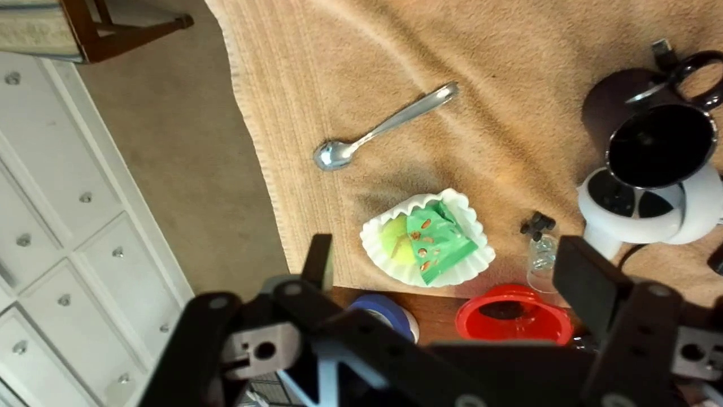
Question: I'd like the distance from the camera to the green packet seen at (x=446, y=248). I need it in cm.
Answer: 50.6 centimeters

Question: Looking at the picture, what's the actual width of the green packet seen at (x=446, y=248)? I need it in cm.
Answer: 6.6 centimeters

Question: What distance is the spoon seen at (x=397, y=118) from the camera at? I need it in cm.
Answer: 48.2 centimeters

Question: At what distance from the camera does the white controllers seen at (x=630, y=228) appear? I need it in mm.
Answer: 390 millimeters

